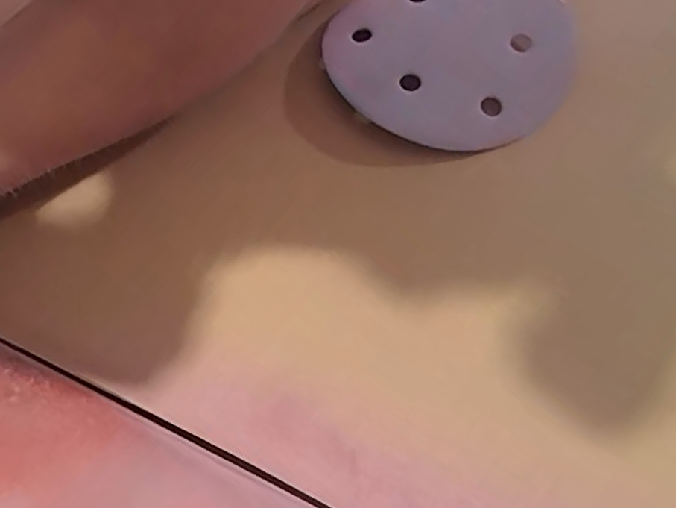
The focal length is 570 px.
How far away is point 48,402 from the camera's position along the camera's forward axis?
210 millimetres

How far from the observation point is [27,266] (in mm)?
245

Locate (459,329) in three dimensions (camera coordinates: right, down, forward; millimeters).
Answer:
(47, 29, 219)

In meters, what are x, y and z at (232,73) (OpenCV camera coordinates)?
(-0.048, -0.083, 0.265)

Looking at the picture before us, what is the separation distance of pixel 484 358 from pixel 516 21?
16.7cm

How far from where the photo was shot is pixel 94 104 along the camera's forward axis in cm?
22.9

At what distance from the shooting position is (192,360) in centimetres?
22.1

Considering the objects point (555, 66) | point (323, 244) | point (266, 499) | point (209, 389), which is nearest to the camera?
point (266, 499)

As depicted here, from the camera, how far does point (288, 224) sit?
0.245 metres

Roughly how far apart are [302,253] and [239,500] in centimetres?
9.8

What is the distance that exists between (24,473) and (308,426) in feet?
0.336

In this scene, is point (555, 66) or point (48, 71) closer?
point (48, 71)

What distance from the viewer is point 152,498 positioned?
195 mm

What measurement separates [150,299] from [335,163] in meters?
0.099

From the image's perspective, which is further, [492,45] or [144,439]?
[492,45]

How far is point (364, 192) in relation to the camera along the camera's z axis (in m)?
0.250

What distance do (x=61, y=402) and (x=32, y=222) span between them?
87 millimetres

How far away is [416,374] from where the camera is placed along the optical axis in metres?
0.214

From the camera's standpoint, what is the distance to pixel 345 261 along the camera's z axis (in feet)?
0.777

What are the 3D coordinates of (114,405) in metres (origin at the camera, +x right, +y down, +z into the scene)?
(-0.083, 0.056, 0.209)

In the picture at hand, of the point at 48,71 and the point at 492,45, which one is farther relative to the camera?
the point at 492,45

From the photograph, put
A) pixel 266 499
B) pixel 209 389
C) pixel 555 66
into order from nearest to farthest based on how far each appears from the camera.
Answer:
pixel 266 499, pixel 209 389, pixel 555 66

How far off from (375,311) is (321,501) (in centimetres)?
7.3
